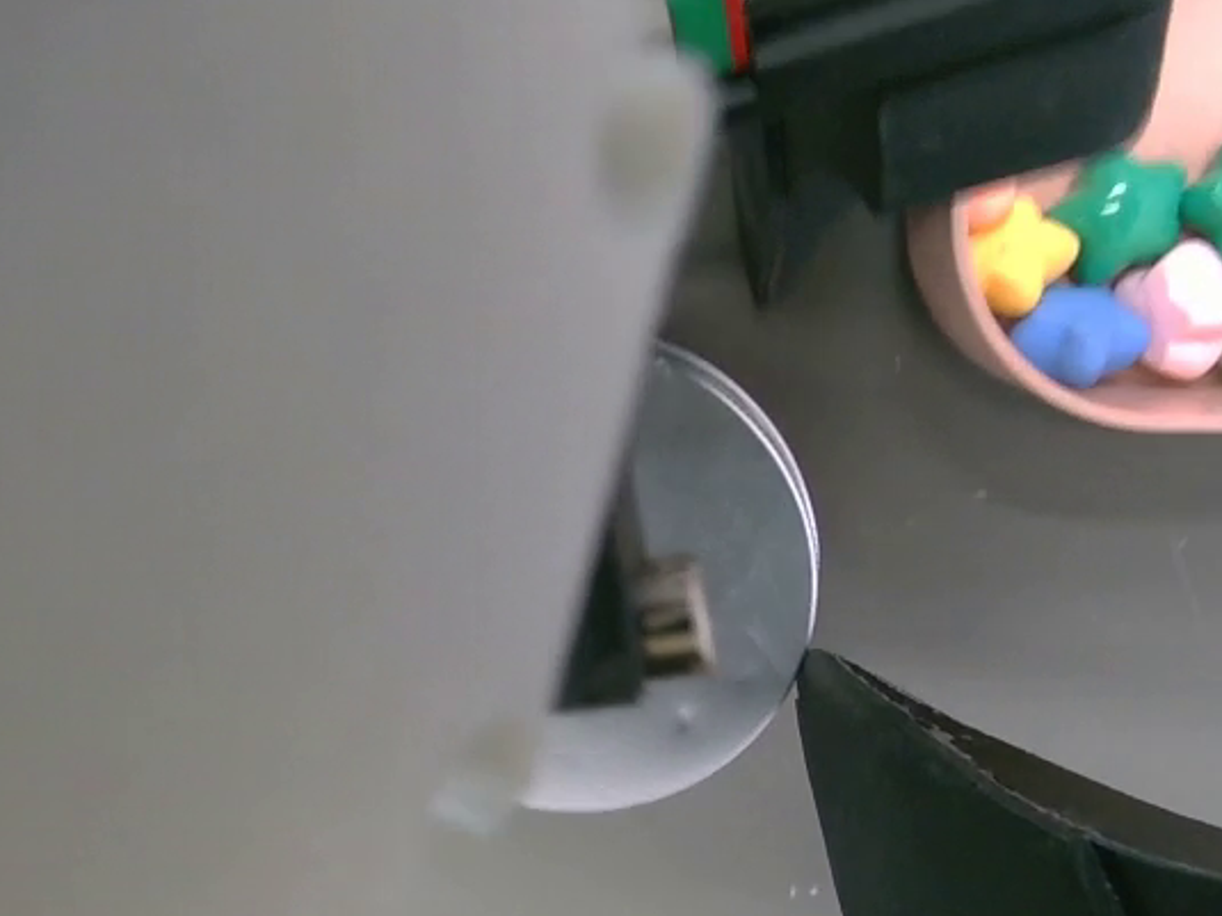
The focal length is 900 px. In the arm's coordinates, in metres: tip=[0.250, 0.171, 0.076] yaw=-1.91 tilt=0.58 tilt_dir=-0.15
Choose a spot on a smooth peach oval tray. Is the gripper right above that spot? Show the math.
Smooth peach oval tray: pixel (1220, 42)
Going straight down, the gripper lands at: (563, 541)
Error right in the picture ~ 0.118 m
Error up in the picture ~ 0.103 m
Picture right, in the arm's axes = (cos(yaw), sin(yaw)) = (cos(-1.91), sin(-1.91)) = (-0.333, -0.943)
Picture up, in the arm's axes = (-sin(yaw), cos(yaw)) = (0.943, -0.333)
Move = error right * picture right + error up * picture up = 0.118 * (-0.333, -0.943) + 0.103 * (0.943, -0.333) = (0.058, -0.146) m
Target = tip + move = (0.250, 0.171) + (0.058, -0.146) = (0.308, 0.025) m
Length of the move = sqrt(0.058**2 + (-0.146)**2) = 0.157 m
Lined up (within 0.02 m)? 0.157 >= 0.02, so no
